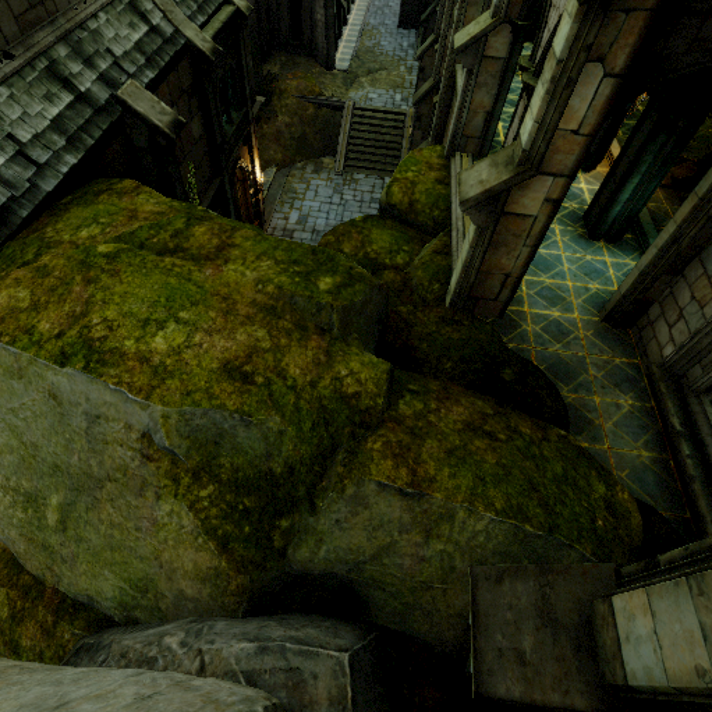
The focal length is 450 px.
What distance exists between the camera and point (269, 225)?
23331mm

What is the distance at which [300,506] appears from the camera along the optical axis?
4.74 m

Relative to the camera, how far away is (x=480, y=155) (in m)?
12.3

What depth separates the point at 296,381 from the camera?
4990 millimetres

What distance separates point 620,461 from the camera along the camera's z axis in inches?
289

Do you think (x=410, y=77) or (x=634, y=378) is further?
(x=410, y=77)

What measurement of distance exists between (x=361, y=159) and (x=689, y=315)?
22986 millimetres

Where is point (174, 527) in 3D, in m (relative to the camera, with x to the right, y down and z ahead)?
(-1.90, 1.78, 4.70)

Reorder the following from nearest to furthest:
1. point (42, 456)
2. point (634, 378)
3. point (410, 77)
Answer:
point (42, 456)
point (634, 378)
point (410, 77)

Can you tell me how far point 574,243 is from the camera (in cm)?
1042

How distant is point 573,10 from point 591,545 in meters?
5.76

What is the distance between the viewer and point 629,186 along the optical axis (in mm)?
9294

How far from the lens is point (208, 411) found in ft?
15.0

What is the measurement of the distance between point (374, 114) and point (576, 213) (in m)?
20.2

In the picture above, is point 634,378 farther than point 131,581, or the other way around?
point 634,378

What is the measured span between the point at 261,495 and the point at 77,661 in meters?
2.38

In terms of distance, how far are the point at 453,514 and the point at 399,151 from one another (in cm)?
2655

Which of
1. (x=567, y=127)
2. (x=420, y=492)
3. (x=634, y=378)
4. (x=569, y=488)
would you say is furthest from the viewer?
(x=634, y=378)

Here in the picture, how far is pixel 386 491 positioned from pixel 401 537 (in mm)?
565

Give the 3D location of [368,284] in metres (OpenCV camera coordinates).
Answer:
(0.16, -0.94, 5.81)

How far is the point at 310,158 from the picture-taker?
1068 inches

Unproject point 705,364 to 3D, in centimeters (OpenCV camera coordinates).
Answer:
(571, 13, 738)

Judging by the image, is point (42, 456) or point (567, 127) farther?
point (567, 127)
